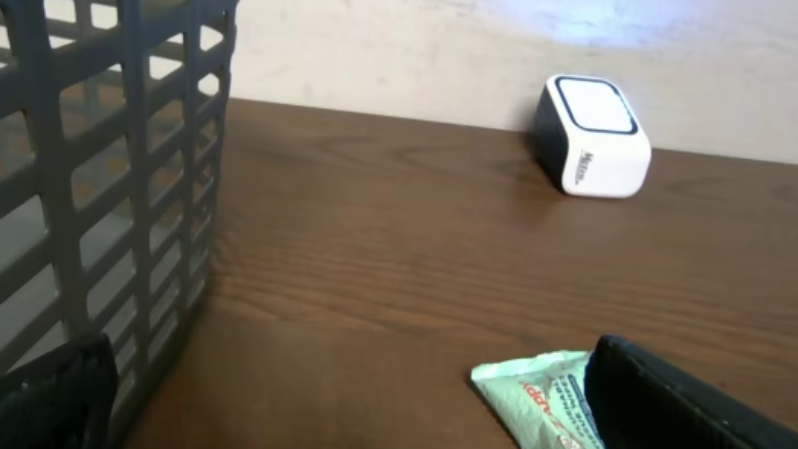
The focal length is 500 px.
**If the green packet at column 533, row 388 were pushed to the left in the image, would it end up nearer the photo's centre?
A. yes
B. no**
A.

**If you had to point to where the green packet at column 533, row 388 is, would you point left or right of centre?
A. right
B. left**
A.

